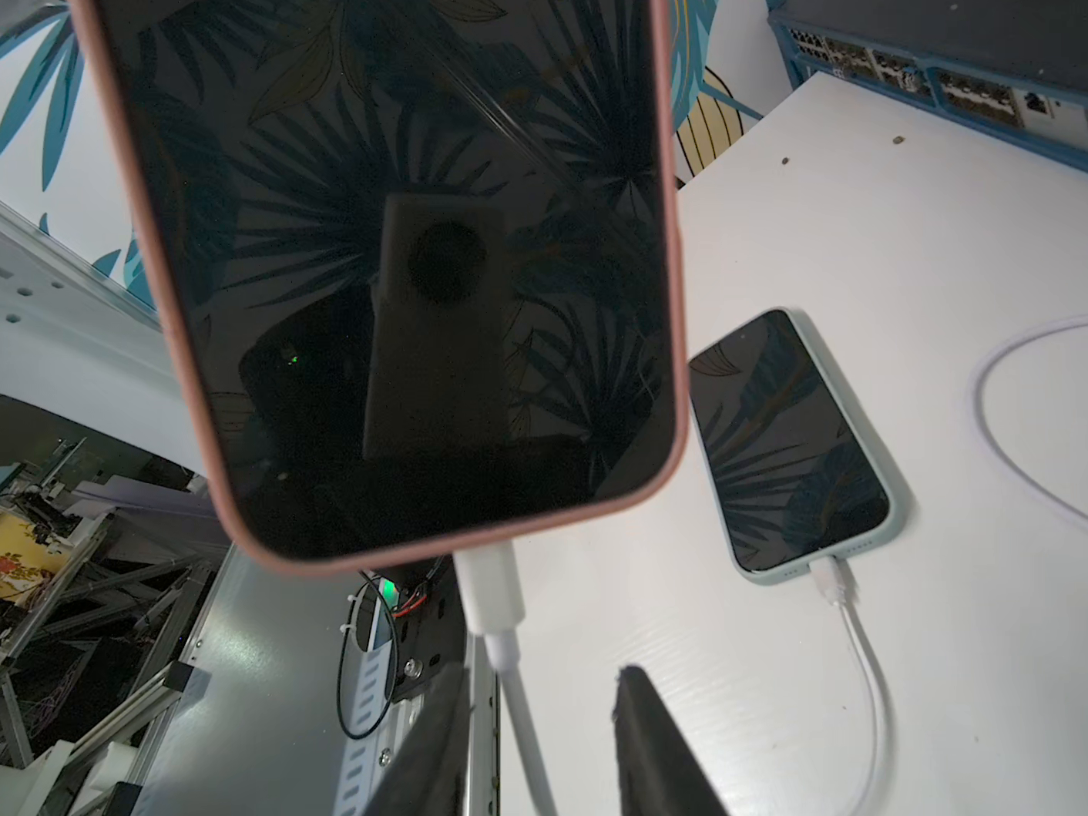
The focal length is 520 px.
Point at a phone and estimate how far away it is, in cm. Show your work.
Position in the image: (390, 115)
Opposite edges: (143, 259), (676, 233)
Size in pixels = √((676 - 143)² + (259 - 233)²) = 534 px
Actual size ≈ 7.2 cm
Distance from the camera = focal length · actual size / size in pixels = 520 · 7.2 / 534 = 7.0 cm
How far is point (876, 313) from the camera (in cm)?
28.2
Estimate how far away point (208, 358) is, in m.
0.069
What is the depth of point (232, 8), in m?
0.063
